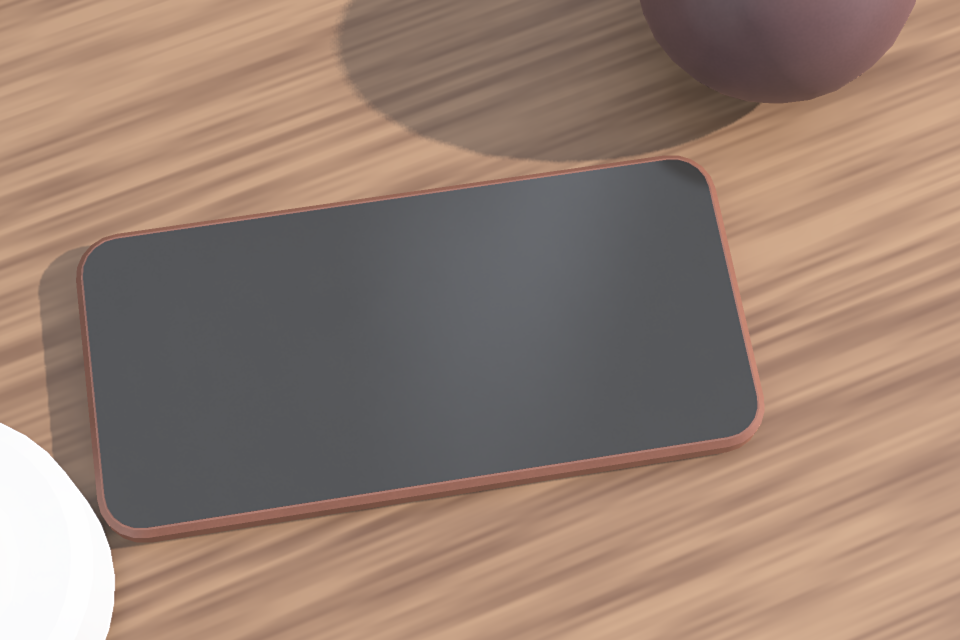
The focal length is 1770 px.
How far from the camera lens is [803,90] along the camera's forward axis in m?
0.424

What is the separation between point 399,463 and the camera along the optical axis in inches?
16.35

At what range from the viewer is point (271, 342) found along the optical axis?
425 mm

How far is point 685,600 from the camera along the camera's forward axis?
0.414 metres

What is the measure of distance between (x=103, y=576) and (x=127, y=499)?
0.023 m

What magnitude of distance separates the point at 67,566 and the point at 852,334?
0.645ft

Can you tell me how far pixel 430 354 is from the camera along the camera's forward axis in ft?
1.394

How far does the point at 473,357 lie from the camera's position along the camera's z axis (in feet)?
1.394

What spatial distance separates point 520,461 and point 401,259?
0.059 metres

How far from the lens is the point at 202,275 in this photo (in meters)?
0.430

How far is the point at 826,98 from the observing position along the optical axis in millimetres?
460

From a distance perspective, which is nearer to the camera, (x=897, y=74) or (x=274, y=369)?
(x=274, y=369)

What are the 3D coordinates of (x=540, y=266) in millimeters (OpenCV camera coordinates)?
(15, -13, 433)

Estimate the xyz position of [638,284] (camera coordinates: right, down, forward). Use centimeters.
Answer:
(3.9, -0.9, 43.2)

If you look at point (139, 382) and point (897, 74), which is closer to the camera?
point (139, 382)

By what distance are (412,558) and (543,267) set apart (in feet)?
0.255
